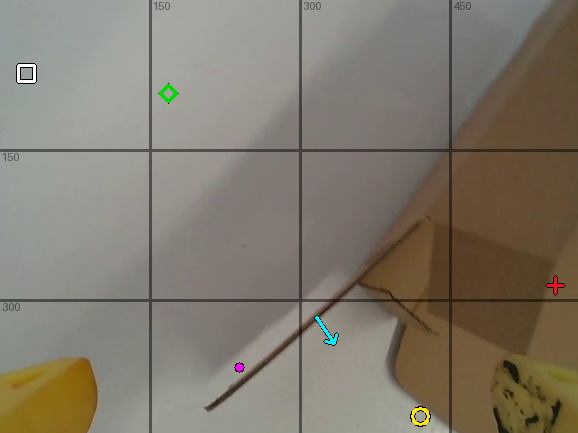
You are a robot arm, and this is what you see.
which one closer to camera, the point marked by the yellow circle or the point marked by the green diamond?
the point marked by the yellow circle
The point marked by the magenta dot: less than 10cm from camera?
no
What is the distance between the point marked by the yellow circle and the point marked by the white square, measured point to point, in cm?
30.6cm
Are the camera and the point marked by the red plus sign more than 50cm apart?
no
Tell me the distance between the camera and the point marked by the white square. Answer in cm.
24.9cm
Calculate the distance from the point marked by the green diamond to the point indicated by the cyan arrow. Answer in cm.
18.2cm
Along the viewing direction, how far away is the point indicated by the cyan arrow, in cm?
22.8cm
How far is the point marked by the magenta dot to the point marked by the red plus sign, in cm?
19.7cm
